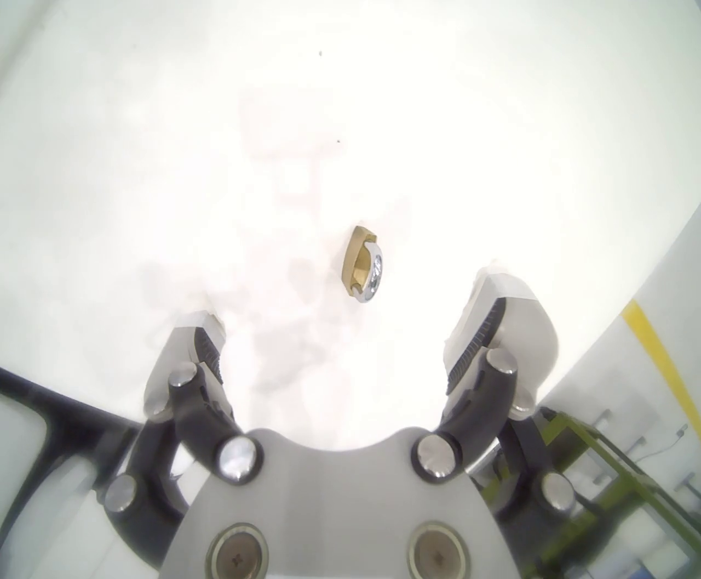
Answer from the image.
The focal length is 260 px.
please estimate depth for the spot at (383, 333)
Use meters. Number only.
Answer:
0.236
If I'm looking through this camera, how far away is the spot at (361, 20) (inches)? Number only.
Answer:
6.1
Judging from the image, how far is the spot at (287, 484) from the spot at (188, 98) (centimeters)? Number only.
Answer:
20.2
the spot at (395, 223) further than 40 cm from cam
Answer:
No
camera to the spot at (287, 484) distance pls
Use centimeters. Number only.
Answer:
5.5
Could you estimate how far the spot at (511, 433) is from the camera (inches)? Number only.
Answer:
2.9
